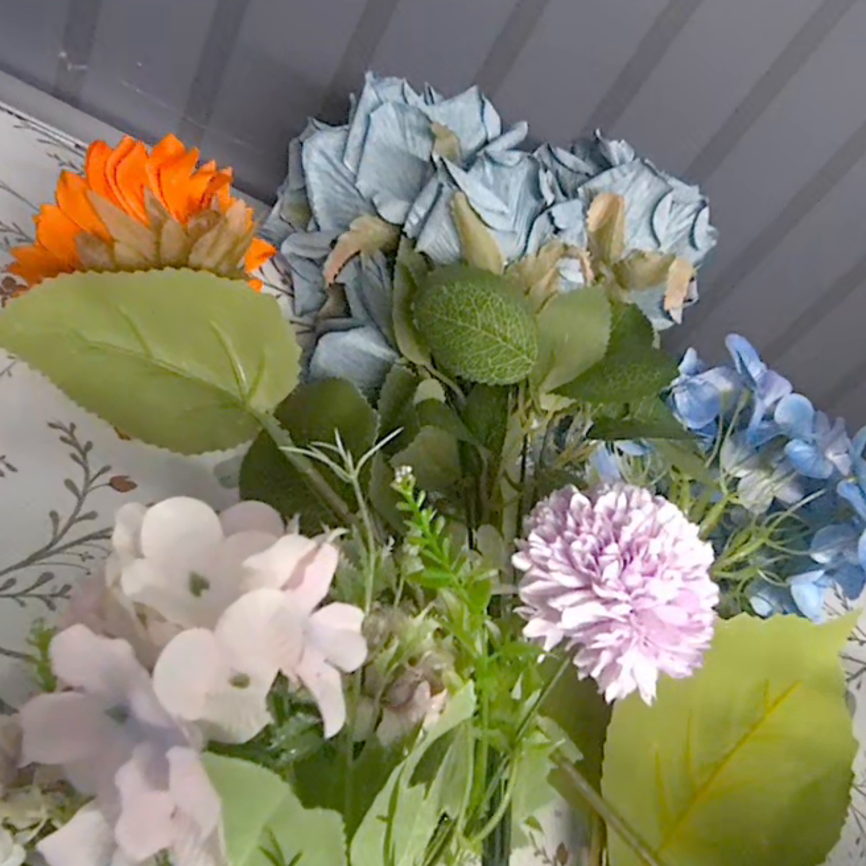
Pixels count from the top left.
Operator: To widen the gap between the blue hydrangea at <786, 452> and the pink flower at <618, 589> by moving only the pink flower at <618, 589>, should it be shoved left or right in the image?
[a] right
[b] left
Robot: b
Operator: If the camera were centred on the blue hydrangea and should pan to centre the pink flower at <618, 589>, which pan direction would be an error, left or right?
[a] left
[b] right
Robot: b
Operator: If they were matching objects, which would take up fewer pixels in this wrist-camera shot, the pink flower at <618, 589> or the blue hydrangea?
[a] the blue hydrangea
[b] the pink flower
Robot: a
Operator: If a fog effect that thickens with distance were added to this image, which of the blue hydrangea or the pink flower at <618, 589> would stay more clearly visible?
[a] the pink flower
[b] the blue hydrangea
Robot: a
